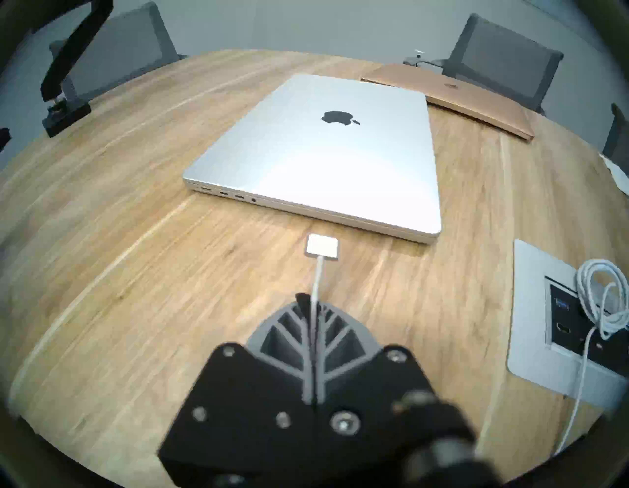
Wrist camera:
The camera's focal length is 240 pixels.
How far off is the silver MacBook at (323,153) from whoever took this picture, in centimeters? 22.6 centimeters
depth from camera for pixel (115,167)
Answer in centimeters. 24.2 centimeters
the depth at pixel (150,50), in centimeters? 73.1 centimeters
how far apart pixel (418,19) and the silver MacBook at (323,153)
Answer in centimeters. 227.2 centimeters
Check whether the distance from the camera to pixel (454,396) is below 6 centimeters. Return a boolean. False
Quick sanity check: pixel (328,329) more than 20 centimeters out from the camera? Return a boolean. False
